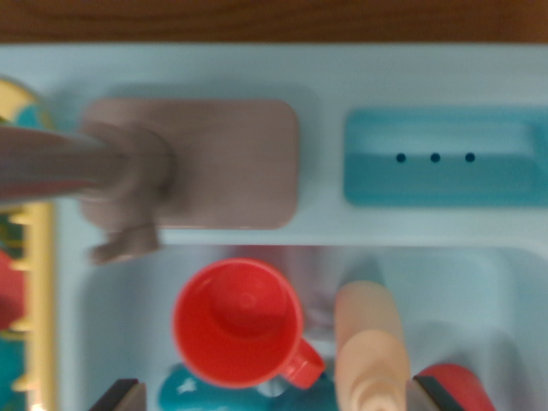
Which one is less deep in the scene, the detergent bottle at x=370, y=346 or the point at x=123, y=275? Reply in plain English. The detergent bottle at x=370, y=346 is closest.
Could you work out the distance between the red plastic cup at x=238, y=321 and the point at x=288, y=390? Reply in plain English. That's roughly 4.4 centimetres.
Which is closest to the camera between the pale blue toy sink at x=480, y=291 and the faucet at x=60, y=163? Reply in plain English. It looks like the faucet is nearer.
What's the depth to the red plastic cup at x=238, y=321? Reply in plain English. 27.4 centimetres.
